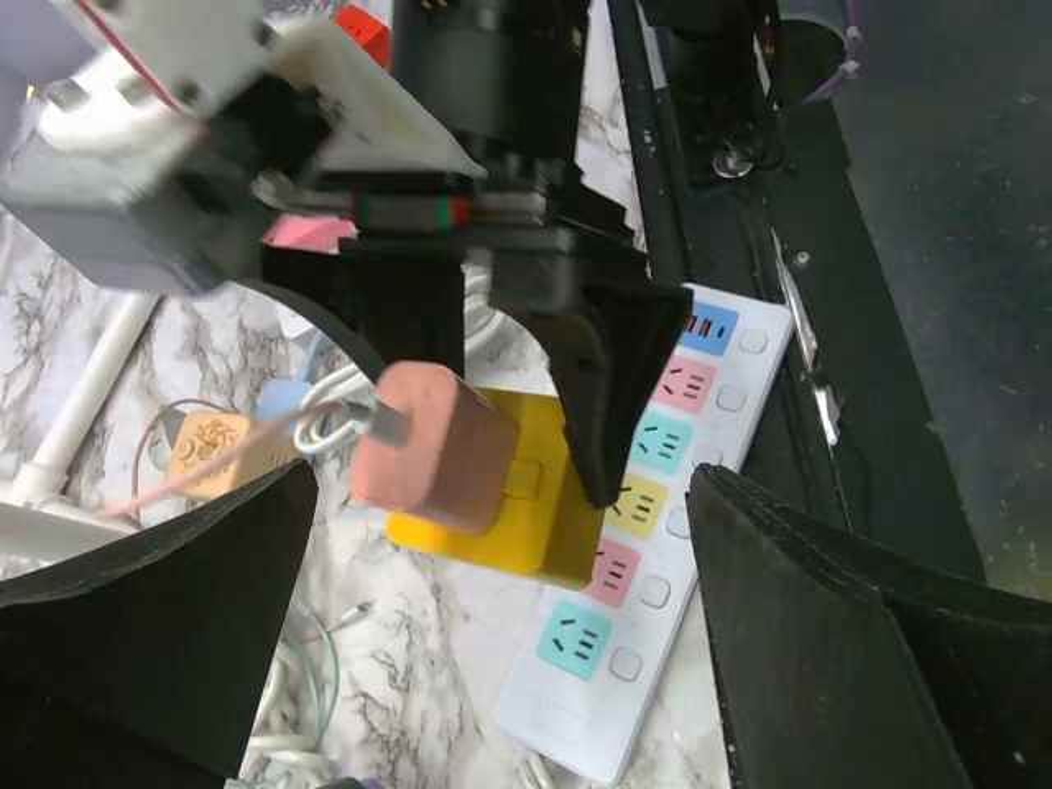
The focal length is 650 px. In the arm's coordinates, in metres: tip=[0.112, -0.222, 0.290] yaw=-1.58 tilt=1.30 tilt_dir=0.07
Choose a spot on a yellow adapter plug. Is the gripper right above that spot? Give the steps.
Yellow adapter plug: pixel (543, 538)
Where the gripper would land: (563, 540)
Gap right in the image: about -0.005 m
Gap up in the image: about -0.001 m
Image right, in the arm's axes = (cos(yaw), sin(yaw)) = (cos(-1.58), sin(-1.58)) = (-0.009, -1.000)
Image up, in the arm's axes = (-sin(yaw), cos(yaw)) = (1.000, -0.009)
Move = gap right * image right + gap up * image up = -0.005 * (-0.009, -1.000) + (-0.001) * (1.000, -0.009) = (-0.001, 0.005) m
Target = tip + move = (0.112, -0.222) + (-0.001, 0.005) = (0.111, -0.217) m
Length of the move = sqrt((-0.001)^2 + 0.005^2) = 0.005 m
Lined up (within 0.02 m)? 0.005 < 0.02, so yes
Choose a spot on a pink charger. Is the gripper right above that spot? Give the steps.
Pink charger: pixel (444, 477)
Where the gripper would land: (563, 540)
Gap right in the image: about -0.023 m
Gap up in the image: about 0.009 m
Image right, in the arm's axes = (cos(yaw), sin(yaw)) = (cos(-1.58), sin(-1.58)) = (-0.009, -1.000)
Image up, in the arm's axes = (-sin(yaw), cos(yaw)) = (1.000, -0.009)
Move = gap right * image right + gap up * image up = -0.023 * (-0.009, -1.000) + 0.009 * (1.000, -0.009) = (0.009, 0.023) m
Target = tip + move = (0.112, -0.222) + (0.009, 0.023) = (0.121, -0.199) m
Length of the move = sqrt(0.009^2 + 0.023^2) = 0.025 m
Lined up (within 0.02 m)? 0.025 >= 0.02, so no
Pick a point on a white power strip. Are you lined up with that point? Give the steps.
White power strip: pixel (585, 669)
Where the gripper would land: (563, 540)
Gap right in the image: about -0.028 m (measured in the arm's xy plane; from this camera angle, the point appears right of the landing spot)
Gap up in the image: about -0.034 m
Image right, in the arm's axes = (cos(yaw), sin(yaw)) = (cos(-1.58), sin(-1.58)) = (-0.009, -1.000)
Image up, in the arm's axes = (-sin(yaw), cos(yaw)) = (1.000, -0.009)
Move = gap right * image right + gap up * image up = -0.028 * (-0.009, -1.000) + (-0.034) * (1.000, -0.009) = (-0.034, 0.028) m
Target = tip + move = (0.112, -0.222) + (-0.034, 0.028) = (0.078, -0.194) m
Length of the move = sqrt((-0.034)^2 + 0.028^2) = 0.044 m
Lined up (within 0.02 m)? 0.044 >= 0.02, so no
